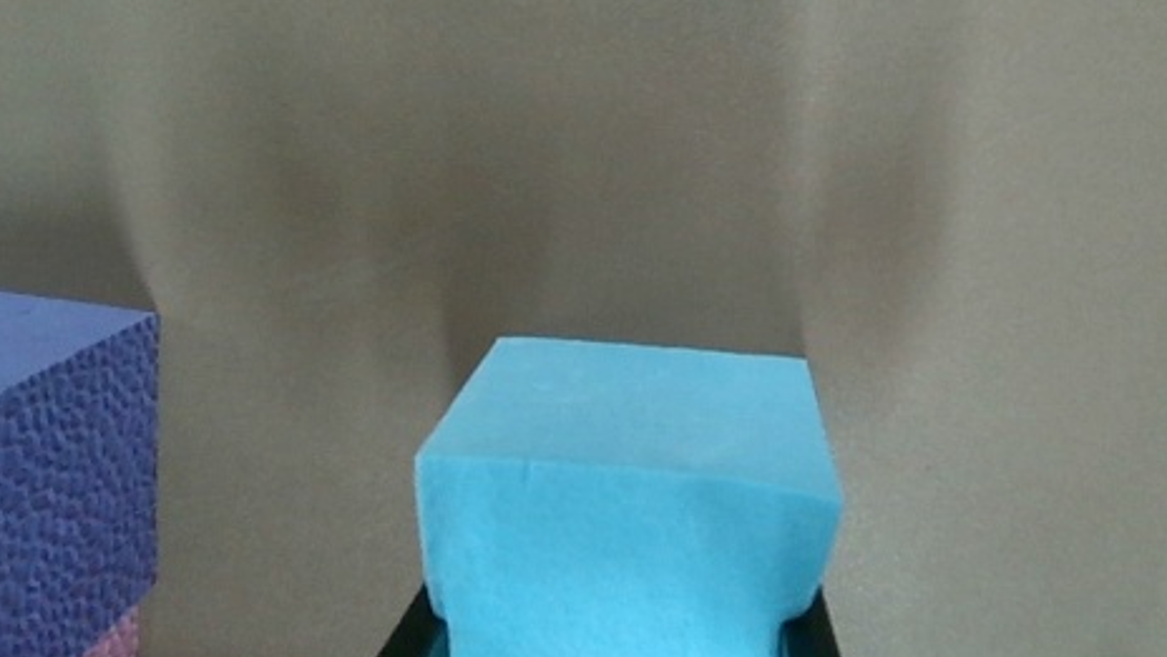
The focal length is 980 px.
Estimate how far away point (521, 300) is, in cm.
18.7
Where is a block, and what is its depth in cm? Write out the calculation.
Location: (632, 502)
Endpoints: (429, 580), (803, 607)
Apparent size = sqrt((803 - 429)^2 + (607 - 580)^2) = 375 px
True size: about 5.4 cm
Depth = focal length * true size / apparent size = 980 * 5.4 / 375 = 14.1 cm
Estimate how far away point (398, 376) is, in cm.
19.1
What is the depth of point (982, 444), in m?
0.193
